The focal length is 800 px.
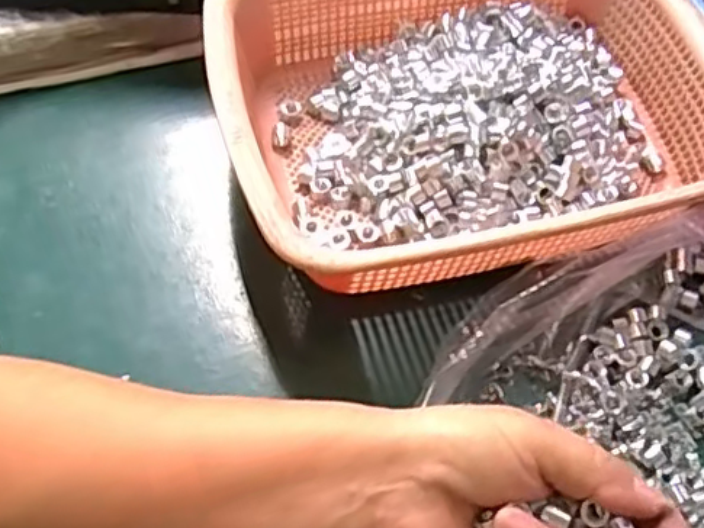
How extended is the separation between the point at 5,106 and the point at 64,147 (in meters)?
0.049

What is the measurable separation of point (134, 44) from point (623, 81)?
319 mm

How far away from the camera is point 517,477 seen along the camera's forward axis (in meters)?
0.317

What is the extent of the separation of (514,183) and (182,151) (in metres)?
0.201

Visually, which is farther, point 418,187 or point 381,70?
point 381,70

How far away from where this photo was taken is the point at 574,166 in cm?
47.1

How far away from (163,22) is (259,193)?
0.182 metres

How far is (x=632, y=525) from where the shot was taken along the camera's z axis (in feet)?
1.036

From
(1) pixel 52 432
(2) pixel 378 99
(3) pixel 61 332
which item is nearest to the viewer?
(1) pixel 52 432

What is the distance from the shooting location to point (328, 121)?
0.505 metres

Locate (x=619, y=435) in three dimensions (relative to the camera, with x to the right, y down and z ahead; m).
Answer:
(0.139, 0.090, 0.408)

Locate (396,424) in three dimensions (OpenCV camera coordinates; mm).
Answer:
(19, 67, 333)

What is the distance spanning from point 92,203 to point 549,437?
0.973ft

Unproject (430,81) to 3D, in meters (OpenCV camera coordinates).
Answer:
(0.048, -0.110, 0.483)

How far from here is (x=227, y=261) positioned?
464 mm

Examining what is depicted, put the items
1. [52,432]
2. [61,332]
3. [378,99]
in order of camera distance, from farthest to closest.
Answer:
[378,99] > [61,332] > [52,432]

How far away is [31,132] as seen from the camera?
506 millimetres

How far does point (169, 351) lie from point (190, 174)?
113 mm

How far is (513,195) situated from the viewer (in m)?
0.460

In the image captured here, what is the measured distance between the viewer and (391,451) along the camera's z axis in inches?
12.70

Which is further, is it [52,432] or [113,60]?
[113,60]

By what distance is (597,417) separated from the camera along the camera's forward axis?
16.22 inches
